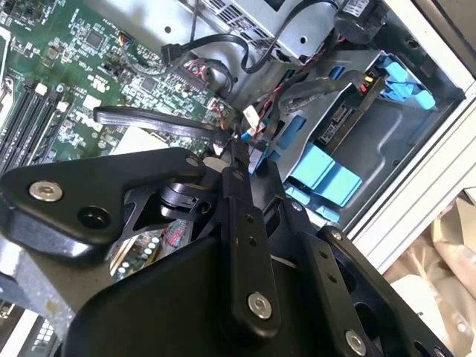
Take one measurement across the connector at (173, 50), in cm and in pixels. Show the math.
Actual size: about 2.0 cm
Opposite edges: (161, 57), (181, 47)
Apparent size = sqrt((181 - 161)^2 + (57 - 47)^2) = 22 px
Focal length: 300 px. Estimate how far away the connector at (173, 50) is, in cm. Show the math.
Depth = focal length * actual size / apparent size = 300 * 2.0 / 22 = 27.3 cm
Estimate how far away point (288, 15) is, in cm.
21.0
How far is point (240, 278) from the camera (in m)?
0.068
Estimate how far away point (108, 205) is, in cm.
7.2
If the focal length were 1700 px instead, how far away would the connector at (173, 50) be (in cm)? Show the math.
Depth = focal length * actual size / apparent size = 1700 * 2.0 / 22 = 154.5 cm
